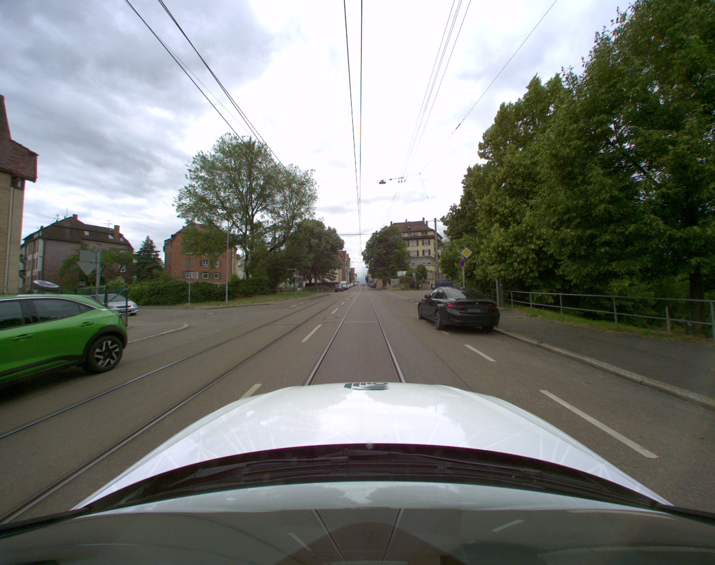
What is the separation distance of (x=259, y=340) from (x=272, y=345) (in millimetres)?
847

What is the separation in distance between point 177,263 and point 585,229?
7583 centimetres

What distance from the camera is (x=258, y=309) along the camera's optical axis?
18.0m

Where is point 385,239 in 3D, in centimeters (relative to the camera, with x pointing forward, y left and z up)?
(7481, -644, 1151)

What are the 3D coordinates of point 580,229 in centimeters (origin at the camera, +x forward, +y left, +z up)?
(664, -540, 125)

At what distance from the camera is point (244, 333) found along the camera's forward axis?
8.78m

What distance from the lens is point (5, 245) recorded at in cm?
1563

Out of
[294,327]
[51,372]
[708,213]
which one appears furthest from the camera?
[294,327]

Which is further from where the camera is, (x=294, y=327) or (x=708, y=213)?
(x=294, y=327)

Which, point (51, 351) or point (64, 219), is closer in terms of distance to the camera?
point (51, 351)

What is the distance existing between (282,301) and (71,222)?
58891 millimetres

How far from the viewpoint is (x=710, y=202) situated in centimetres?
519

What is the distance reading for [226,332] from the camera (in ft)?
29.8

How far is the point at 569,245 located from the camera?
710cm

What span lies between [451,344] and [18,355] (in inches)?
299

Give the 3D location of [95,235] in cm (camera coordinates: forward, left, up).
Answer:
(5451, 5439, 907)

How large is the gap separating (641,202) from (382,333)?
668cm

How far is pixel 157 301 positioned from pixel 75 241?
136ft

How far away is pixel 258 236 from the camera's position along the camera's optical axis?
28.5 meters

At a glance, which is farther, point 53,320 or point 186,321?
point 186,321

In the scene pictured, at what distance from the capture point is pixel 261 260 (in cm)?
3303

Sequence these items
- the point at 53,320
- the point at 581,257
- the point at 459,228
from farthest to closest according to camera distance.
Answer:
the point at 459,228 → the point at 581,257 → the point at 53,320

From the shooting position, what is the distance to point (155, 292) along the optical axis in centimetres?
2887
